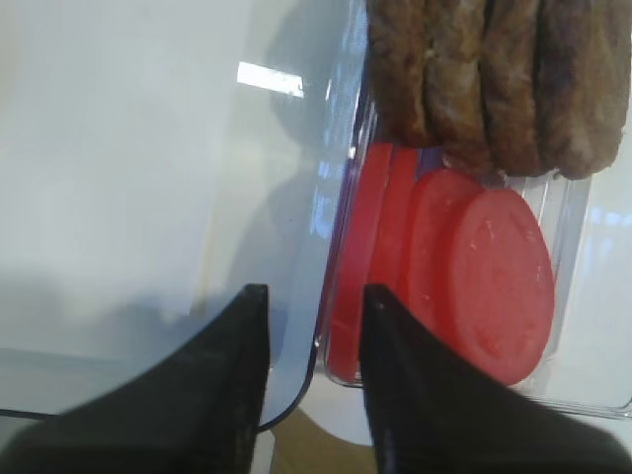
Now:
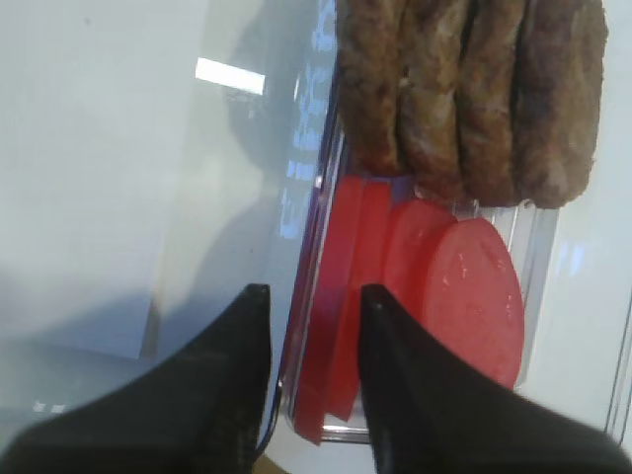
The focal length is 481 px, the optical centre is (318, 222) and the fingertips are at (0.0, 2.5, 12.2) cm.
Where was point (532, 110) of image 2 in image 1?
[554, 78]
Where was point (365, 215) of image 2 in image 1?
[394, 177]
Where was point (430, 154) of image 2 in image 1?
[455, 121]
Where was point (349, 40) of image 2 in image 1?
[377, 15]
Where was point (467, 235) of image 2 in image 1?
[495, 204]
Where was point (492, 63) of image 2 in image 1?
[513, 35]
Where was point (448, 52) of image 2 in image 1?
[471, 25]
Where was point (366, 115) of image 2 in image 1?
[394, 82]
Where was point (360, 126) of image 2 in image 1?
[389, 94]
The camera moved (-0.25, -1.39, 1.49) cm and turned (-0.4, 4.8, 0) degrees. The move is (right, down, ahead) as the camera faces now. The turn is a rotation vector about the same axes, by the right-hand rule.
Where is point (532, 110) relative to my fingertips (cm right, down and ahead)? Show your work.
In image 1: (554, 78)
Lens distortion: small
Without the rotation = (554, 78) rotated by (0.4, -4.8, 0) degrees = (506, 80)
Disparity in y = 80 - 110 = -30 px
Pixels from centre = 80 - 222 = -142 px
Depth = (focal length · move down - pixels from centre · move ahead) / disparity = (481 · (-1.39) - (-142) · 1.49) / (-30) = (-668.59 - (-211.58)) / (-30) = -457.01 / (-30) = 15.2 cm
Right of the camera = (x - centre x) · depth / focal length = (532 - 318) · 15.2 / 481 = 6.8 cm
Down from the camera = (y - centre y) · depth / focal length = (110 - 222) · 15.2 / 481 = -3.5 cm
Offset = (right, down, depth) - fingertips = (6.8, -3.5, 15.2) - (0.0, 2.5, 12.2) = (6.8, -6.0, 3.0) cm
Would the fingertips close on that exact spot? no
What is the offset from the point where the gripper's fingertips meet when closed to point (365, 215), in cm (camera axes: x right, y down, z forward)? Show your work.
In image 1: (394, 177)
Lens distortion: small
Without the rotation = (394, 177) rotated by (0.4, -4.8, 0) degrees = (353, 174)
Disparity in y = 174 - 215 = -41 px
Pixels from centre = 174 - 222 = -48 px
Depth = (focal length · move down - pixels from centre · move ahead) / disparity = (481 · (-1.39) - (-48) · 1.49) / (-41) = (-668.59 - (-71.52)) / (-41) = -597.07 / (-41) = 14.6 cm
Right of the camera = (x - centre x) · depth / focal length = (365 - 318) · 14.6 / 481 = 1.4 cm
Down from the camera = (y - centre y) · depth / focal length = (215 - 222) · 14.6 / 481 = -0.2 cm
Offset = (right, down, depth) - fingertips = (1.4, -0.2, 14.6) - (0.0, 2.5, 12.2) = (1.4, -2.7, 2.4) cm
Would the fingertips close on that exact spot? no
